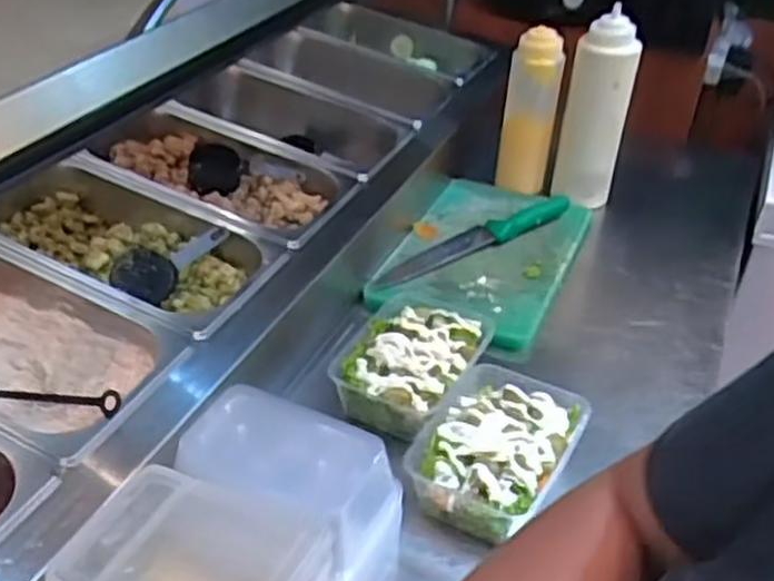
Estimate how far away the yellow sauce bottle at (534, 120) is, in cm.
116.0
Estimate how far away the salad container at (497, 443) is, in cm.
73.7
